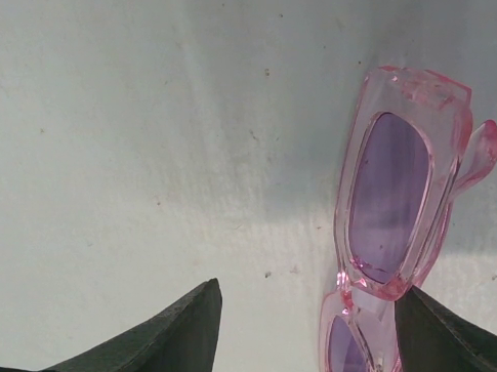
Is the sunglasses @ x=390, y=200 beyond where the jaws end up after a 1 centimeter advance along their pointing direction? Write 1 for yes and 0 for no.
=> 1
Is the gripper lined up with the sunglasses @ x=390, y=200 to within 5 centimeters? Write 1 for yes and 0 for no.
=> 1
